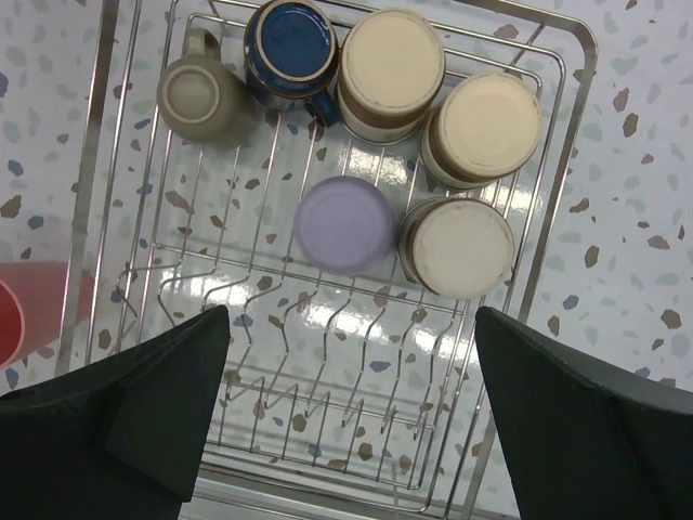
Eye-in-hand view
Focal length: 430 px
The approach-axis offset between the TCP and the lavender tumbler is 4.0 inches.
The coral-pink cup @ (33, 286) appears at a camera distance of 12.3 inches.
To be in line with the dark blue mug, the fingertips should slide 1.5 inches left.
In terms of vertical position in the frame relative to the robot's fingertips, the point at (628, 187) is further up.
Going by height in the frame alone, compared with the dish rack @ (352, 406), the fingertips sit higher.
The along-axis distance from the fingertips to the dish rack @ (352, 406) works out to 3.0 inches.
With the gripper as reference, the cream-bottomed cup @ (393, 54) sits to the right.
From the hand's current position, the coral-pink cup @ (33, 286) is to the left.
